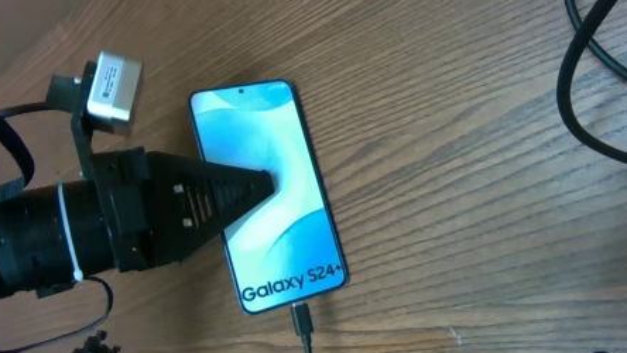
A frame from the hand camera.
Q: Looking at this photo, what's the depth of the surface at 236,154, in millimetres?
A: Approximately 333 mm.
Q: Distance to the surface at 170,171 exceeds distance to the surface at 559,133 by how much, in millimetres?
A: Approximately 43 mm.
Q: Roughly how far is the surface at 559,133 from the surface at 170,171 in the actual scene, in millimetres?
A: Approximately 227 mm.
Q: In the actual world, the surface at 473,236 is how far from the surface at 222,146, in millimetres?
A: Approximately 182 mm.
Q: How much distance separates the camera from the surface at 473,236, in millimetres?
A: Approximately 271 mm.
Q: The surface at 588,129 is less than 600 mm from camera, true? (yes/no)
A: Yes.
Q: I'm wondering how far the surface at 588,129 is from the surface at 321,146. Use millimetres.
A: Approximately 176 mm.
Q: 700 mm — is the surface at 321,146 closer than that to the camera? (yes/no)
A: Yes.
